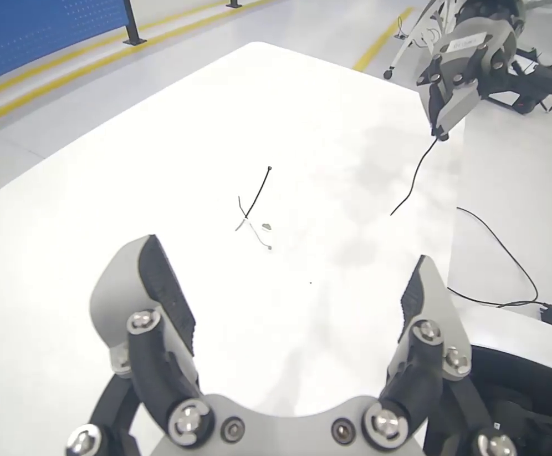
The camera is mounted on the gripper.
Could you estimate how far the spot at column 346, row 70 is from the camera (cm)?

Roughly 66.5 cm.

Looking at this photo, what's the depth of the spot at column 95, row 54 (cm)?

Roughly 189.4 cm.

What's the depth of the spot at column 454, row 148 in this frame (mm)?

Roughly 501 mm.

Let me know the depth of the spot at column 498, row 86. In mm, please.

Roughly 233 mm.

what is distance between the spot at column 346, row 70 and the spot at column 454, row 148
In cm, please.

Roughly 33.5 cm.

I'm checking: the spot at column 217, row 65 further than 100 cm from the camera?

No.

